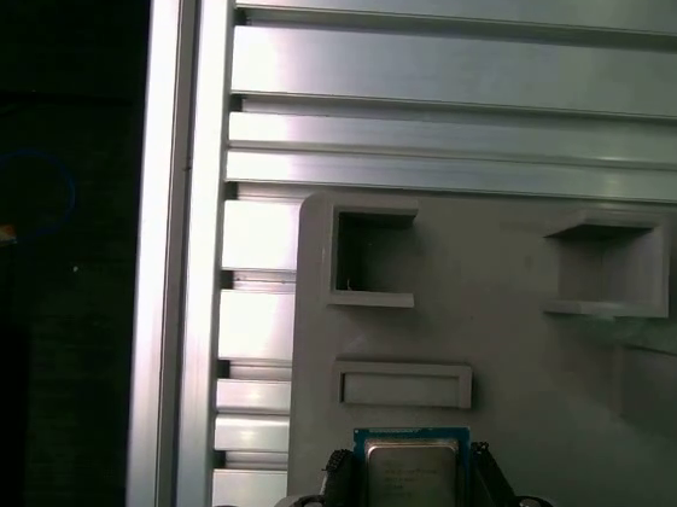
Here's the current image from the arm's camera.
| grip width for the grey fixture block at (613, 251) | 4.7 centimeters |
